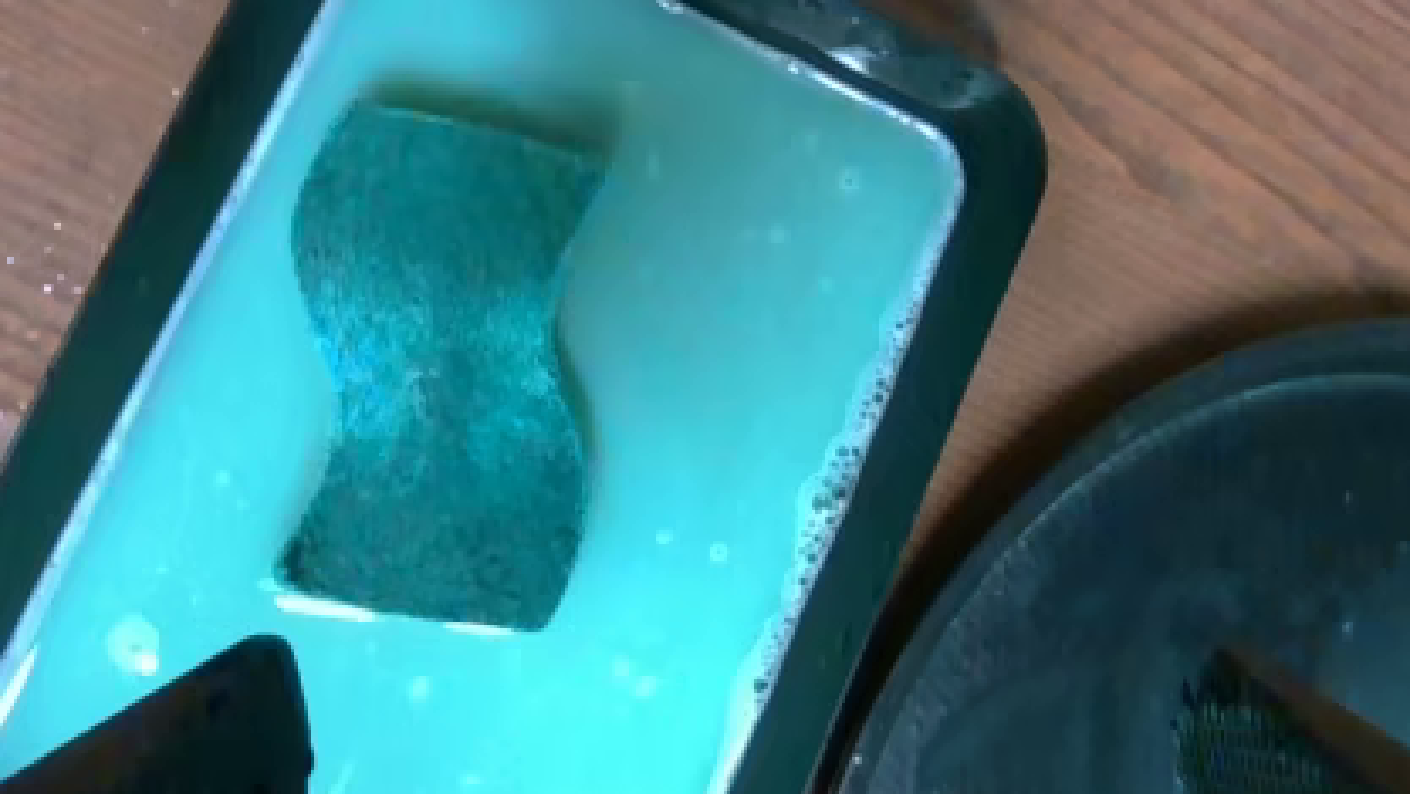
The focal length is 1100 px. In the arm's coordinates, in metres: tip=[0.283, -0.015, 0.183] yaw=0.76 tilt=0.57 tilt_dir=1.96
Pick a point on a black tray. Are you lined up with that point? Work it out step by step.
Black tray: pixel (1401, 501)
Where the gripper would land: (578, 499)
Gap right in the image ≈ 0.245 m
Gap up in the image ≈ -0.007 m
Image right, in the arm's axes = (cos(yaw), sin(yaw)) = (cos(0.76), sin(0.76)) = (0.725, 0.689)
Image up, in the arm's axes = (-sin(yaw), cos(yaw)) = (-0.689, 0.725)
Move = gap right × image right + gap up × image up = 0.245 × (0.725, 0.689) + (-0.007) × (-0.689, 0.725) = (0.182, 0.164) m
Goal = tip + move = (0.283, -0.015) + (0.182, 0.164) = (0.465, 0.149) m
Distance to move = √(0.182² + 0.164²) = 0.245 m
Lined up (within 0.02 m)? 0.245 ≥ 0.02, so no
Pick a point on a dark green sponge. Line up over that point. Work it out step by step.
Dark green sponge: pixel (441, 207)
Where the gripper would land: (578, 499)
Gap right in the image ≈ -0.034 m
Gap up in the image ≈ 0.068 m
Image right, in the arm's axes = (cos(yaw), sin(yaw)) = (cos(0.76), sin(0.76)) = (0.725, 0.689)
Image up, in the arm's axes = (-sin(yaw), cos(yaw)) = (-0.689, 0.725)
Move = gap right × image right + gap up × image up = -0.034 × (0.725, 0.689) + 0.068 × (-0.689, 0.725) = (-0.072, 0.026) m
Goal = tip + move = (0.283, -0.015) + (-0.072, 0.026) = (0.211, 0.011) m
Distance to move = √((-0.072)² + 0.026²) = 0.077 m
Lined up already (within 0.02 m)? 0.077 ≥ 0.02, so no
